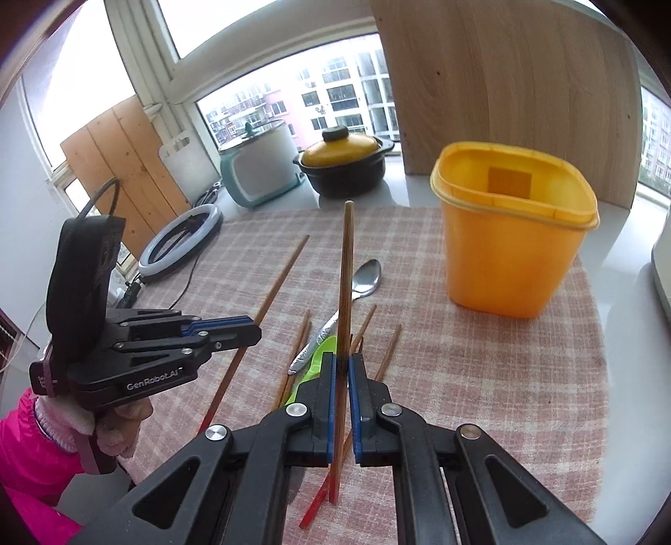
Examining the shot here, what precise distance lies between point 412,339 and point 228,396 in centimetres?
21.2

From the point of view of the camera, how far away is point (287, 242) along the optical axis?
1.351ft

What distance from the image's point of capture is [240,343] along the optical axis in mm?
181

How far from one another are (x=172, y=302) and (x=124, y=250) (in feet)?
1.214

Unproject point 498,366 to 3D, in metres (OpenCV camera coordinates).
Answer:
(0.152, 0.071, 0.202)

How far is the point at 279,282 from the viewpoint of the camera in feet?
1.141

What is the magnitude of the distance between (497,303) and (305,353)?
7.96 inches

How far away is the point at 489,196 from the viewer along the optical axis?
5.49 inches

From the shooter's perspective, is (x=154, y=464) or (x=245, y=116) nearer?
(x=154, y=464)

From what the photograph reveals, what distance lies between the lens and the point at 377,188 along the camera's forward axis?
1.499 ft

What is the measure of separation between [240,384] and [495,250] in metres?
0.286

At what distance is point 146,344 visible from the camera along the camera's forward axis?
0.126 m

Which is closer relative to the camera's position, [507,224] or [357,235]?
[507,224]

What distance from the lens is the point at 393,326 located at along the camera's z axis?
0.866 ft

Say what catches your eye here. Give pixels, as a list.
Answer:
- bright pink sleeve [25,453]

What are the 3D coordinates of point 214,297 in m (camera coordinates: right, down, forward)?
(-0.195, 0.010, 0.374)

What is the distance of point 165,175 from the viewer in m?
0.570

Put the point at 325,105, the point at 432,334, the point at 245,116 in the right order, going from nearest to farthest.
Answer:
the point at 432,334 → the point at 325,105 → the point at 245,116
